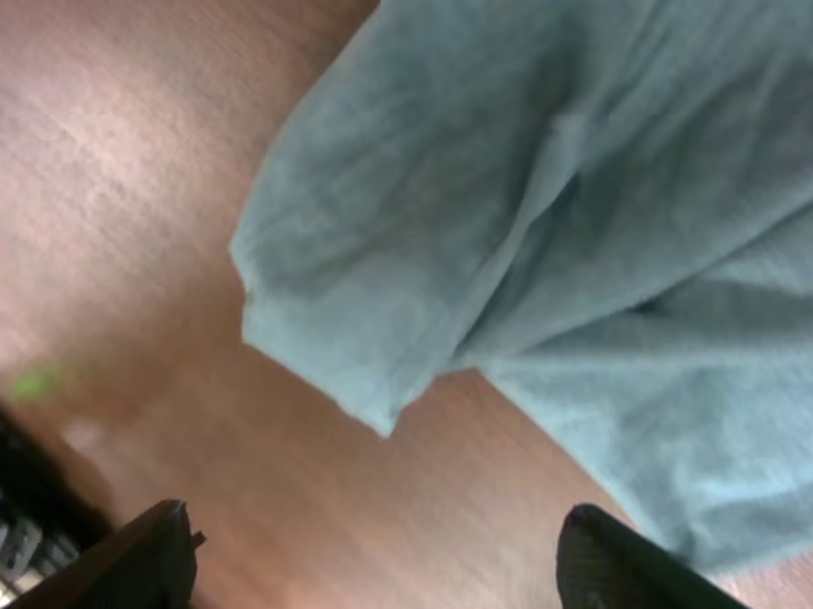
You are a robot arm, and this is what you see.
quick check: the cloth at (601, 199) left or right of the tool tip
For the cloth at (601, 199), it's right.
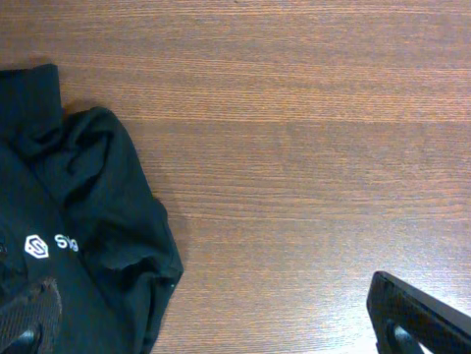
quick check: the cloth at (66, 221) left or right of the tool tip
For the cloth at (66, 221), it's left.
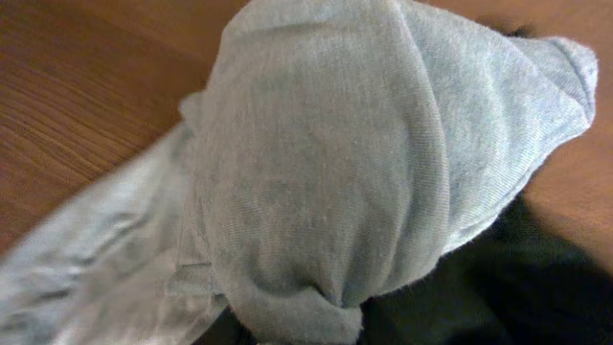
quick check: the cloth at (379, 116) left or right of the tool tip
For the cloth at (379, 116), it's right.
